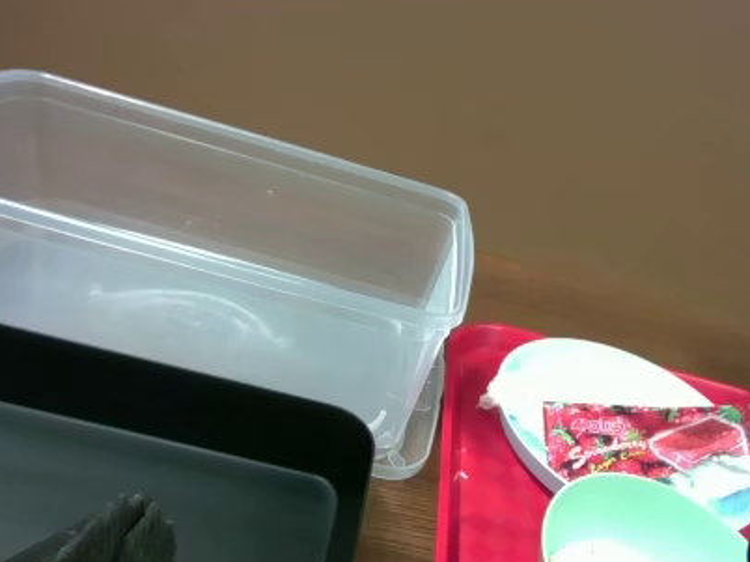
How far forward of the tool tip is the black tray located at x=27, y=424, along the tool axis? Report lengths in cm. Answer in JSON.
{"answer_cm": 16.1}
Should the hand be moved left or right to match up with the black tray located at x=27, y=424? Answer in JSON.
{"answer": "left"}
